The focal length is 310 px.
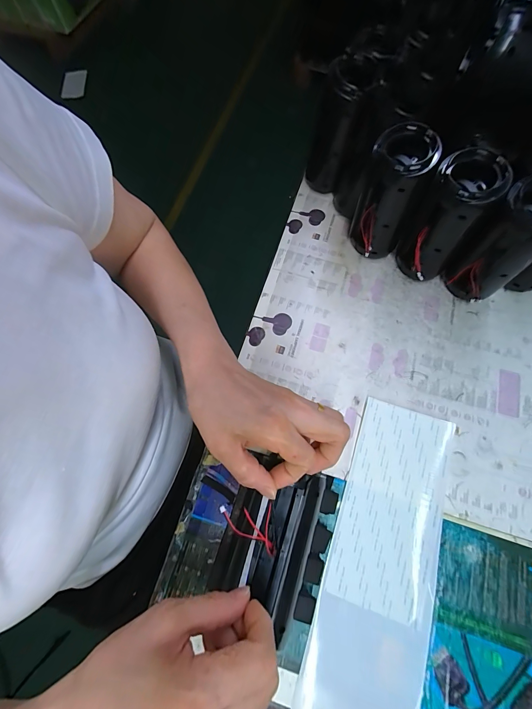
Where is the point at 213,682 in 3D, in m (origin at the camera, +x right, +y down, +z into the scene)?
(-0.027, 0.173, 0.164)

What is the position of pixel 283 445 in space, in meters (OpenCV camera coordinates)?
(0.013, 0.068, 0.232)

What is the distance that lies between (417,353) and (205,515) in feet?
0.992

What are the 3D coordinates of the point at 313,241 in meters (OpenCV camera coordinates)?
(0.067, -0.159, 0.436)

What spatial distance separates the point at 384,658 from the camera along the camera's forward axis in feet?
0.911

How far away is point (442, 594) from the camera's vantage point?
294 mm

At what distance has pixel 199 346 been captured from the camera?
0.901 ft

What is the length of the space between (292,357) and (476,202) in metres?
0.232

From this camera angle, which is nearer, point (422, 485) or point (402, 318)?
point (422, 485)

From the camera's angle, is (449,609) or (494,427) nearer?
(449,609)

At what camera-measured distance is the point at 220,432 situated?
24.6 centimetres

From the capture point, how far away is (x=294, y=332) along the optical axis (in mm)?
386

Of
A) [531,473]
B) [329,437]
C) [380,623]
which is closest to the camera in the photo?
[329,437]

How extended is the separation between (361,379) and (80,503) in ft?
0.969

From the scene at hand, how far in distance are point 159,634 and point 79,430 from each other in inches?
5.39

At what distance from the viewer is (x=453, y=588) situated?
0.296m

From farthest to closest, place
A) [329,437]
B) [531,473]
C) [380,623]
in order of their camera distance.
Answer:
[531,473]
[380,623]
[329,437]

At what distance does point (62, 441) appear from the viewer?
0.207m

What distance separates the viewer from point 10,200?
17.5cm

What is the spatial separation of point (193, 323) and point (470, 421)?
1.049 feet

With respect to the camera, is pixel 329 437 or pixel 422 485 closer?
pixel 329 437

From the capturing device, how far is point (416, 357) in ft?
1.232

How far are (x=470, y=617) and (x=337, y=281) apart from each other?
37.5cm
